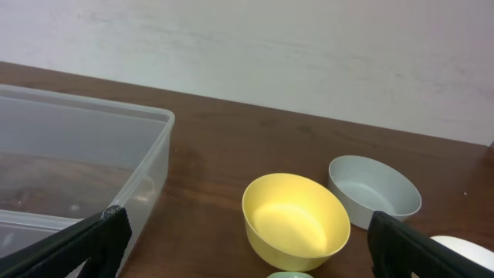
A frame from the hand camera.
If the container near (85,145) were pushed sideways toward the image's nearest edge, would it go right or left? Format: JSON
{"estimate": "left"}

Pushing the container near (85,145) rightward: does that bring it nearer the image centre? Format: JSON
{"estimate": "yes"}

